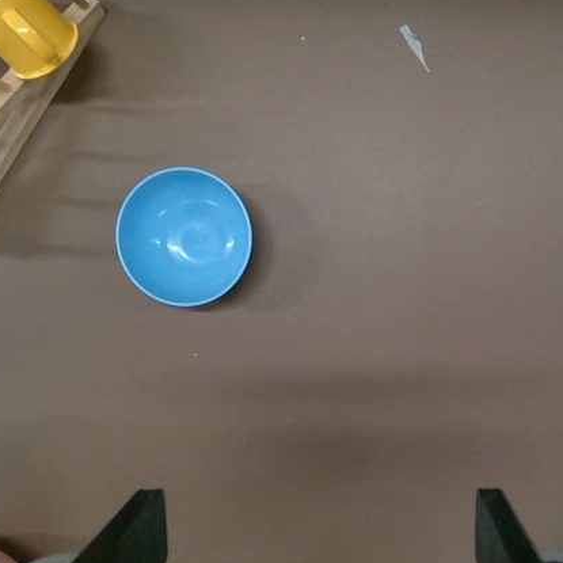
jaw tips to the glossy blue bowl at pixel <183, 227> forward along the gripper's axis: 39.6 centimetres
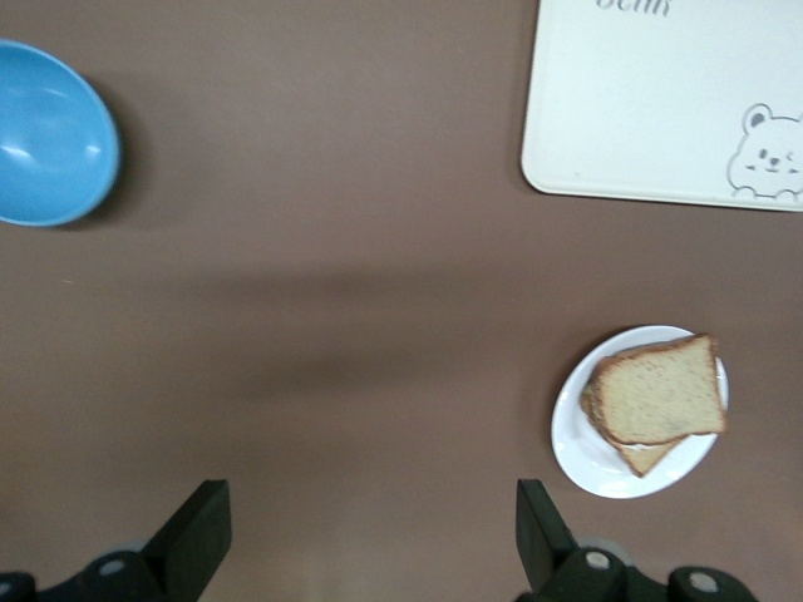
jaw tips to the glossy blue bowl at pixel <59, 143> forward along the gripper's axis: 26.6 centimetres
